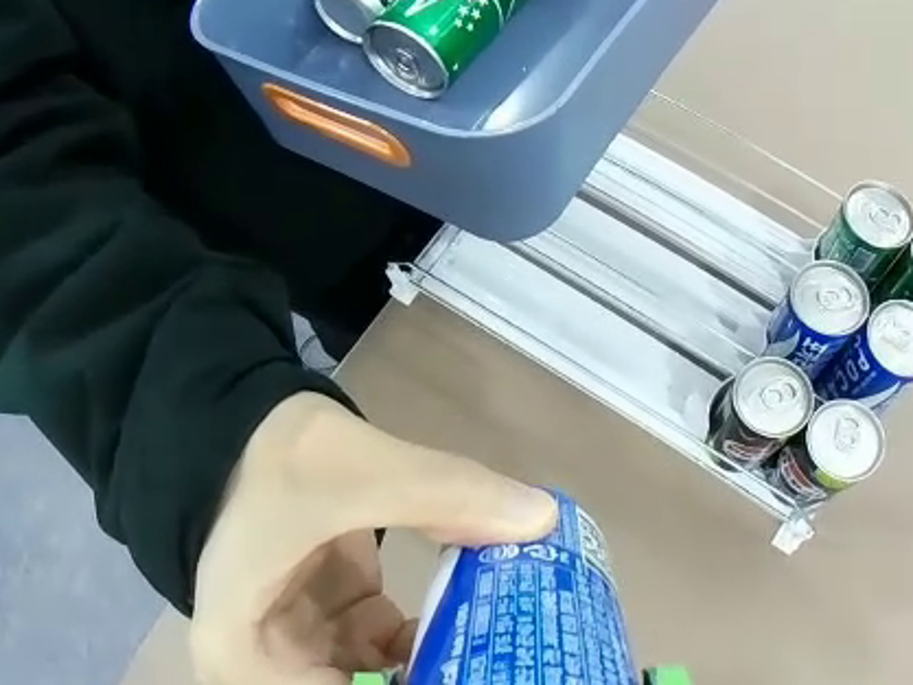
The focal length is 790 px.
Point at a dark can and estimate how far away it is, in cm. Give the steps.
Location: (763, 408)
Edge pixels: (732, 381), (784, 440)
Apparent size = √((784 - 732)² + (440 - 381)²) = 79 px
Real size ≈ 4.9 cm
Depth = focal length · real size / apparent size = 790 · 4.9 / 79 = 49.0 cm
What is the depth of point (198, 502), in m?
0.237
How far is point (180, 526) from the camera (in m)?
0.241
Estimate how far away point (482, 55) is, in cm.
36.0
